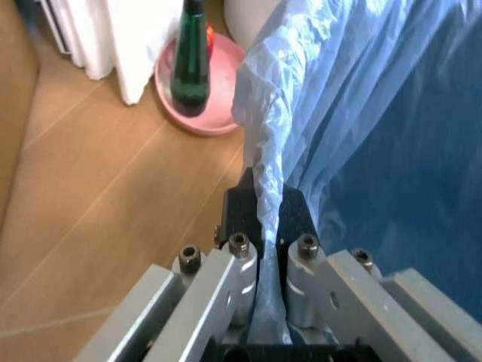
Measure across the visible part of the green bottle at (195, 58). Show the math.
True size ≈ 5.7 cm
Opposite edges: (175, 58), (208, 58)
Size in pixels = 208 - 175 = 33 px
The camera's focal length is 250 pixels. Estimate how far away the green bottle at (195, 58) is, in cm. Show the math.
Depth = focal length * true size / size in pixels = 250 * 5.7 / 33 = 43.2 cm
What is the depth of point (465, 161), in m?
0.186
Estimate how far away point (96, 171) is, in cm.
42.1
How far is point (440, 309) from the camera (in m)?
0.067
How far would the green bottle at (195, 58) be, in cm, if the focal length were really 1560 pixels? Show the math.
Depth = focal length * true size / size in pixels = 1560 * 5.7 / 33 = 269.5 cm
